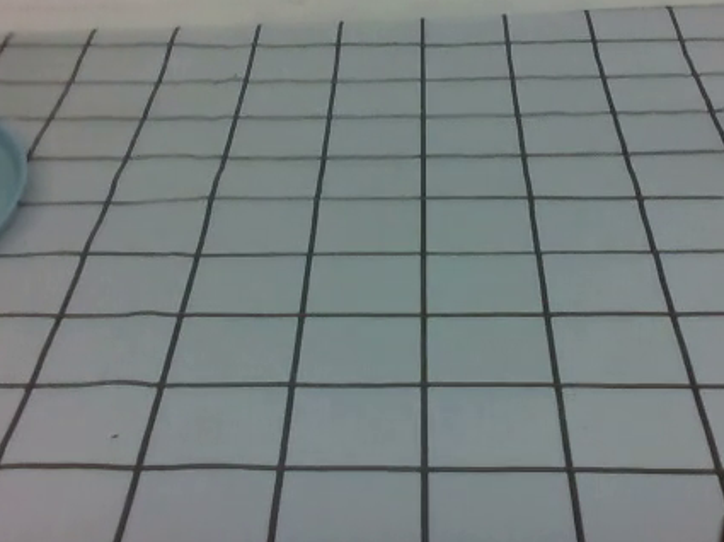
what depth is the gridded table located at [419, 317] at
About 14.9 in.
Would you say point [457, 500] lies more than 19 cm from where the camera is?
Yes.
